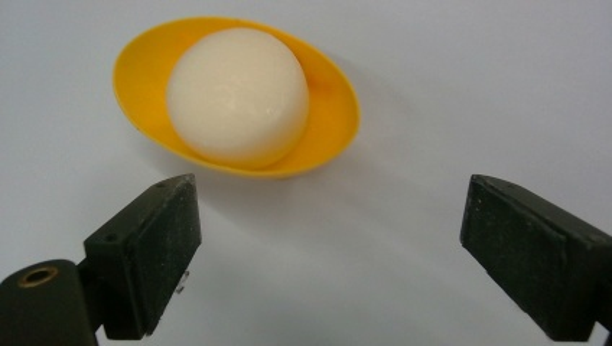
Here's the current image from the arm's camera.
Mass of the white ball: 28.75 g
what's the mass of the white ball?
28.75 g

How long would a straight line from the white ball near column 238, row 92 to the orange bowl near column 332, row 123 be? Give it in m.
0.057 m

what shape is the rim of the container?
The rim is an elongated oval.

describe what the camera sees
A white ball sits in a yellow-orange oval dish on a pale surface, with two dark gripper fingers at the lower left and right.

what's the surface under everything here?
It's a plain, pale whitish-grey surface.

